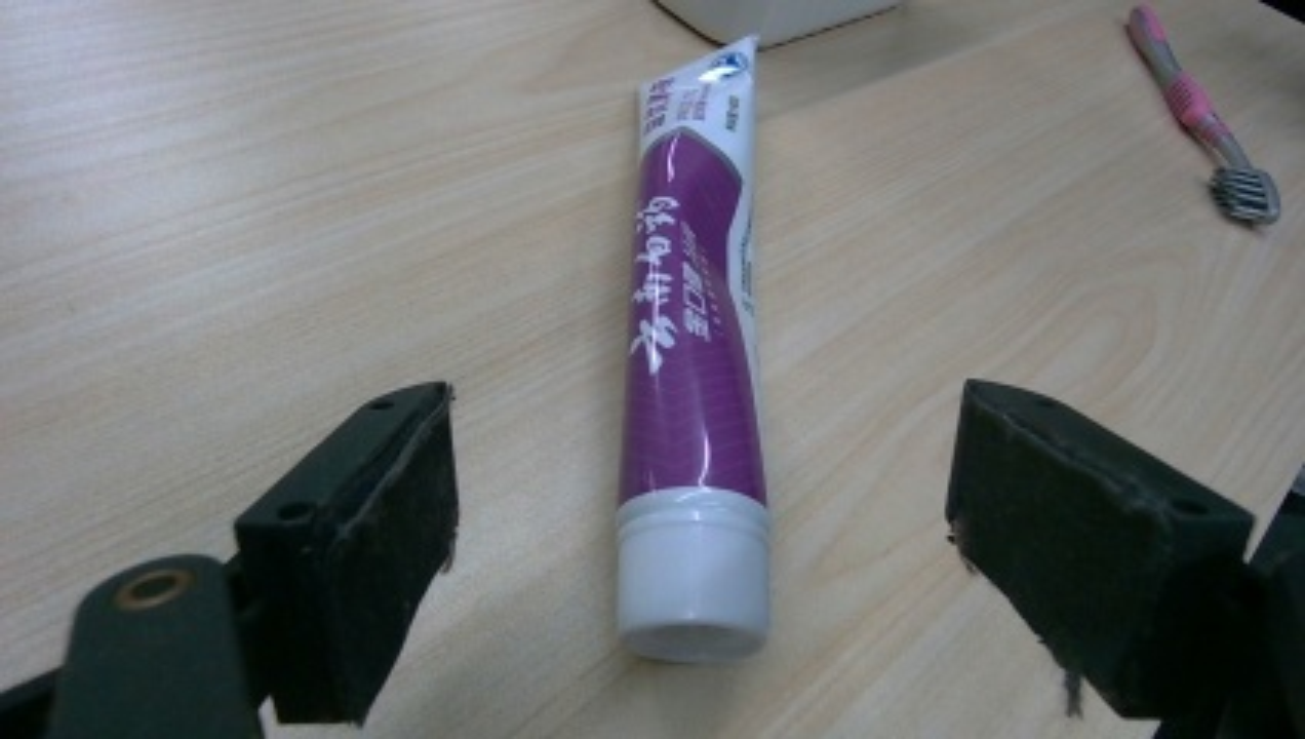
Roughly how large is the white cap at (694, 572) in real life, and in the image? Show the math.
True size ≈ 3.0 cm
Opposite edges: (694, 491), (694, 660)
Size in pixels = 660 - 491 = 169 px
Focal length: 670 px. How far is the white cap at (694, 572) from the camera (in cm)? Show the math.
Depth = focal length * true size / size in pixels = 670 * 3.0 / 169 = 11.9 cm
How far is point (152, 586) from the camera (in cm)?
6.1
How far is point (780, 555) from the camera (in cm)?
14.5
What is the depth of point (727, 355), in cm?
14.1
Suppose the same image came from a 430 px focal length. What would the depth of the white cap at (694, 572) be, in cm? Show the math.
Depth = focal length * true size / size in pixels = 430 * 3.0 / 169 = 7.6 cm
